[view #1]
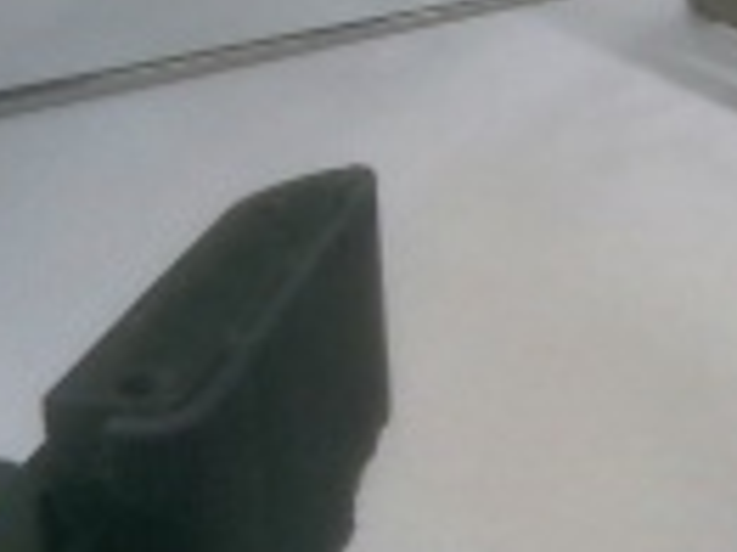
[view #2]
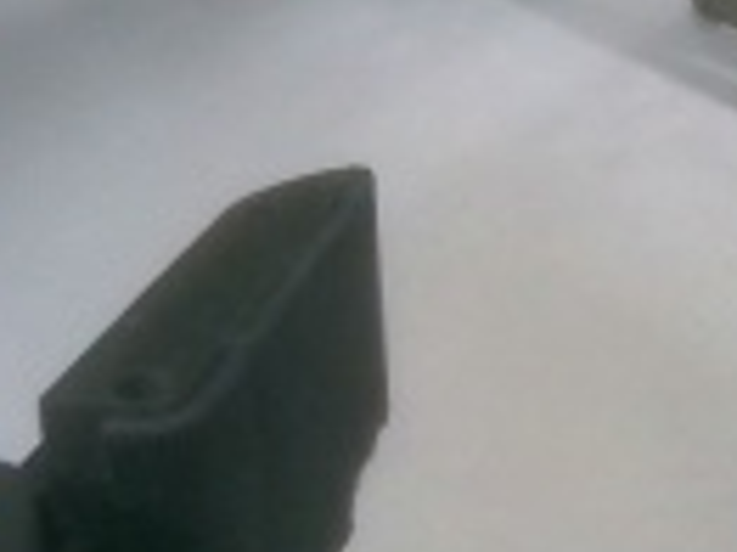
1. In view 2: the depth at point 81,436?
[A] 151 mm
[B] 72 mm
[B]
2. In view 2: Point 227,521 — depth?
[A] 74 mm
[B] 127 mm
[A]
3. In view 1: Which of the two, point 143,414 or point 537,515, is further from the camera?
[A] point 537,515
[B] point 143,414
[A]
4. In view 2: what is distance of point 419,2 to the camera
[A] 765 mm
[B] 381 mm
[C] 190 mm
[B]
